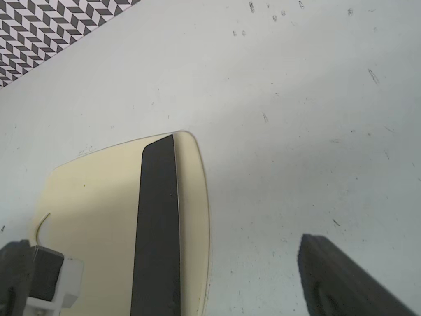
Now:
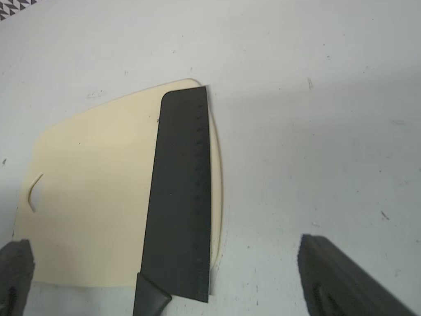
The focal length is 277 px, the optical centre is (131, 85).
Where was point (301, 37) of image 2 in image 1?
[254, 79]
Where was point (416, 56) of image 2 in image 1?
[340, 85]
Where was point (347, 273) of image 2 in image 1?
on the gripper
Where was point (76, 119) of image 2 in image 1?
[71, 176]
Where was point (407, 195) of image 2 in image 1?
[351, 202]
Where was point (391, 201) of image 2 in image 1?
[340, 209]
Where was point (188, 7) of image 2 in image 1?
[161, 63]
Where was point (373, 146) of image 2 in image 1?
[319, 164]
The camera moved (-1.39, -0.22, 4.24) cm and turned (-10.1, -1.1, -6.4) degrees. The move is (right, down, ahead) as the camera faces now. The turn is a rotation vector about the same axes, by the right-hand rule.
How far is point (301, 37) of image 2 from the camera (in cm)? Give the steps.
In image 1: (254, 79)
Lens distortion: small
Corrected for the turn = (254, 79) rotated by (10.1, 1.1, 6.4) degrees = (265, 44)
Disparity in x = 265 - 301 = -36 px
Pixels from centre = 265 - 131 = 134 px
Depth = (focal length · move right - pixels from centre · move ahead) / disparity = (277 · (-1.39) - 134 · 4.24) / (-36) = (-385.03 - 568.16) / (-36) = -953.19 / (-36) = 26.5 cm
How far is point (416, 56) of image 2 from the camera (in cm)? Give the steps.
In image 1: (340, 85)
Lens distortion: small
Corrected for the turn = (340, 85) rotated by (10.1, 1.1, 6.4) degrees = (352, 60)
Disparity in x = 352 - 416 = -64 px
Pixels from centre = 352 - 131 = 221 px
Depth = (focal length · move right - pixels from centre · move ahead) / disparity = (277 · (-1.39) - 221 · 4.24) / (-64) = (-385.03 - 937.04) / (-64) = -1322.07 / (-64) = 20.7 cm
